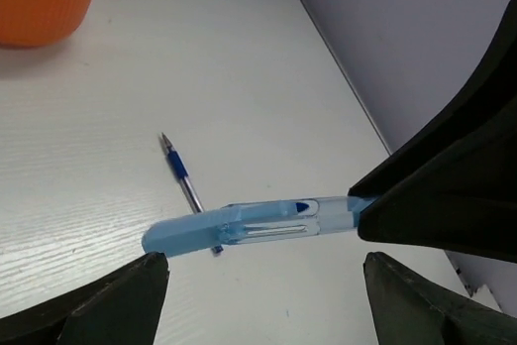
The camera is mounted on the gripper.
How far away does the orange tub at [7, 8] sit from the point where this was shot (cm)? 28.7 cm
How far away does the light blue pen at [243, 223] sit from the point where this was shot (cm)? 17.1 cm
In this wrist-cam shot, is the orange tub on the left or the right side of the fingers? left
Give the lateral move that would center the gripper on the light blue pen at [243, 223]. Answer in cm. 1.0 cm to the left
